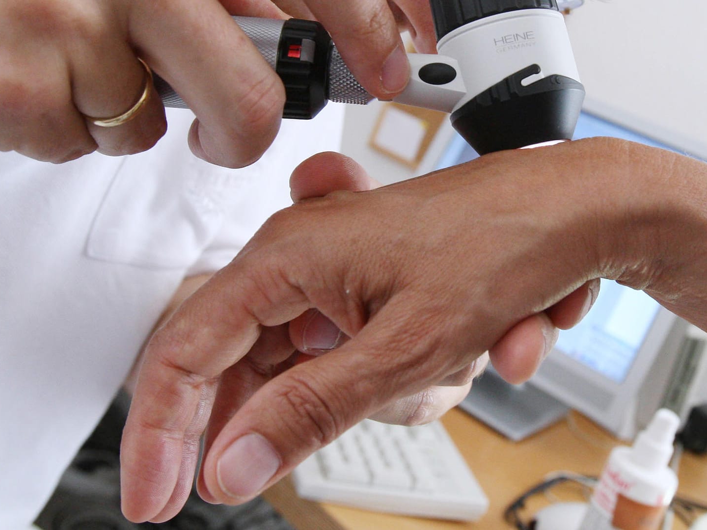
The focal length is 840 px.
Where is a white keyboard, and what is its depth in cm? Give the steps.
Pixel: (394, 472)
Opposite edges: (297, 467), (479, 486)
Span in the image = √((479 - 297)² + (486 - 467)²) = 183 px
True span ≈ 17.0 cm
Distance = focal length · true span / span in the image = 840 · 17.0 / 183 = 78.0 cm
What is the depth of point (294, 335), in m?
0.567
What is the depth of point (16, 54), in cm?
45.2
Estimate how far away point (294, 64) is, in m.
0.498
